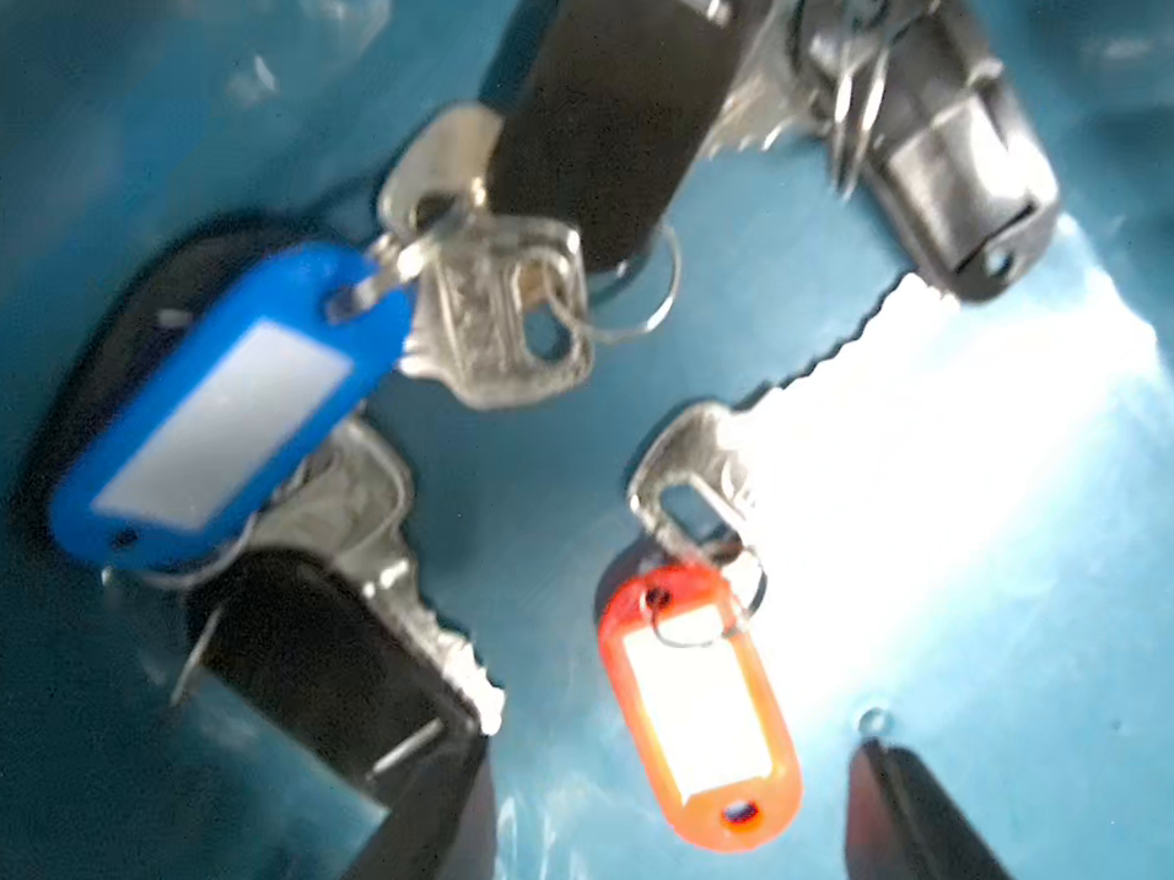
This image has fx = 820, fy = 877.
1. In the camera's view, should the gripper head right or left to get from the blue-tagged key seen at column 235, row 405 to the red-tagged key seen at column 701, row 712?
right
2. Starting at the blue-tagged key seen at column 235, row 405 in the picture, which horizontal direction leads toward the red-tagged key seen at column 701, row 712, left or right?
right
